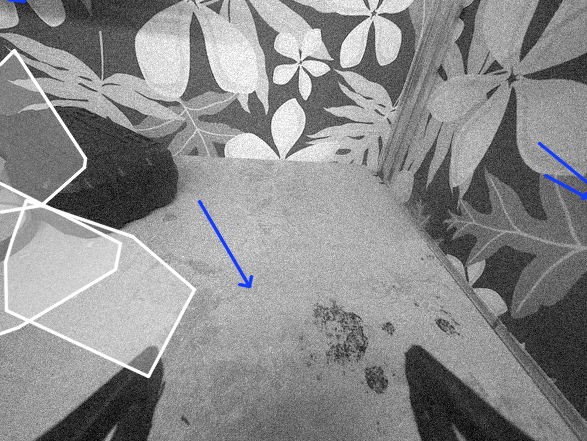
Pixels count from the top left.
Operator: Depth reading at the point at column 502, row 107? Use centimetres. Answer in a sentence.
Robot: It's 32.1cm away.
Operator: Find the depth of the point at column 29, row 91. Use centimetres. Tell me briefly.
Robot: 36.8cm from the camera.
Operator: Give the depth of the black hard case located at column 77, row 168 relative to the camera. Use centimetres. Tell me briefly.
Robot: 24.0cm.
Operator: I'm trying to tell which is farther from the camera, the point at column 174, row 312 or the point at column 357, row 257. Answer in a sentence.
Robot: I'd go with the point at column 357, row 257.
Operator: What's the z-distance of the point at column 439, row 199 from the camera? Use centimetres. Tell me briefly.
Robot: Roughly 42.0cm.
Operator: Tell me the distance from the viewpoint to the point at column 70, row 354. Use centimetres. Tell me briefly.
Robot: About 17.7cm.
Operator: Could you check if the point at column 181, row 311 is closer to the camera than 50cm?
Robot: Yes.
